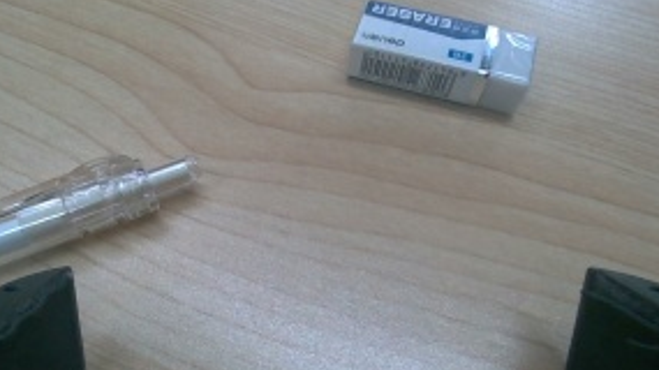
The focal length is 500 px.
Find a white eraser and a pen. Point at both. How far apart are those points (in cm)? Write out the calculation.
White eraser: at (428, 54), depth ≈ 12.0 cm
Pen: at (107, 193), depth ≈ 10.5 cm
Offset in the image plane ≈ 8.0 cm
Depth offset = 12.0 - 10.5 = 1.5 cm
Straight-line distance = √(offset in the image plane² + depth offset²) = √(8.0² + 1.5²) = 8.1 cm
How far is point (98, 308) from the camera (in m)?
0.10
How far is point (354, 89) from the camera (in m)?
0.13
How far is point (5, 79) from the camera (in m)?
0.13
